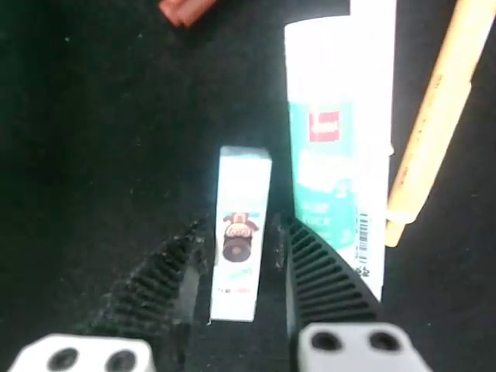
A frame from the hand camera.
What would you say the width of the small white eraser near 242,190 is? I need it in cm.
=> Looks like 1.6 cm.
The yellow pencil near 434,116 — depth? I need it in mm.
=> Roughly 113 mm.
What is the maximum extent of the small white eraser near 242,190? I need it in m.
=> around 0.065 m
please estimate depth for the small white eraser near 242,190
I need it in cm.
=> 11.2 cm or so.
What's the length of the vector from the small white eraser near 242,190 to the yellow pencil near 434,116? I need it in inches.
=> Around 2.6 in, point to point.
